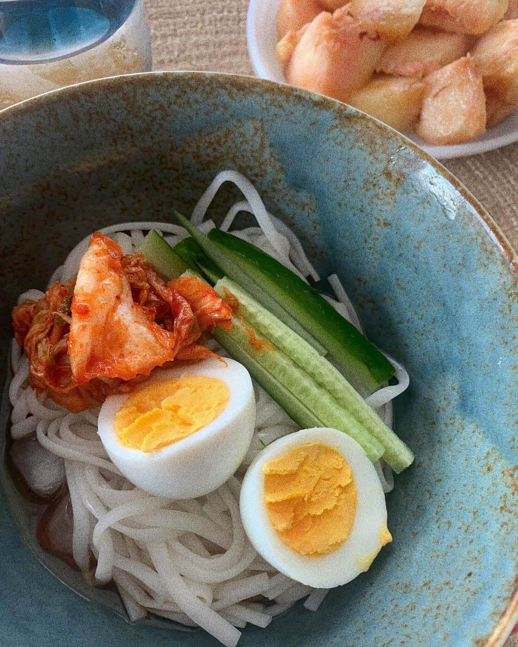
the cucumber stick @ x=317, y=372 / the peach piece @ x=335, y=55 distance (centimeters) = 15
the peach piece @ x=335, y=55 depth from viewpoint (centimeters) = 41
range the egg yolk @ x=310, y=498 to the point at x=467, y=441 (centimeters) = 6
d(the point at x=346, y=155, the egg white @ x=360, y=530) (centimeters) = 13
